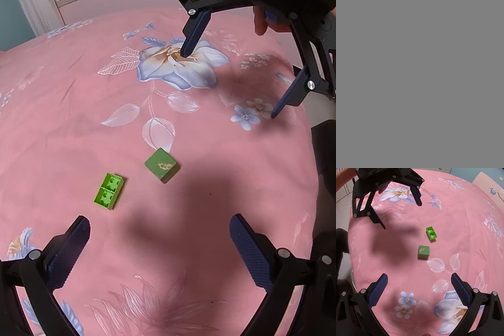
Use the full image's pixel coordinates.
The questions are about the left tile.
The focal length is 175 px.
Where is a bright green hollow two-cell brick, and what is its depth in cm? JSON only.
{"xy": [108, 190], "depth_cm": 20.5}
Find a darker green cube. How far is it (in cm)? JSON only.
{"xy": [162, 165], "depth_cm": 20.4}
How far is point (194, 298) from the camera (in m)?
0.153
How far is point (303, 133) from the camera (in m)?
0.206
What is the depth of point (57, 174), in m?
0.236
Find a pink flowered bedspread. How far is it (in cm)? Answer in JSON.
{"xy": [45, 139], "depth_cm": 27.0}
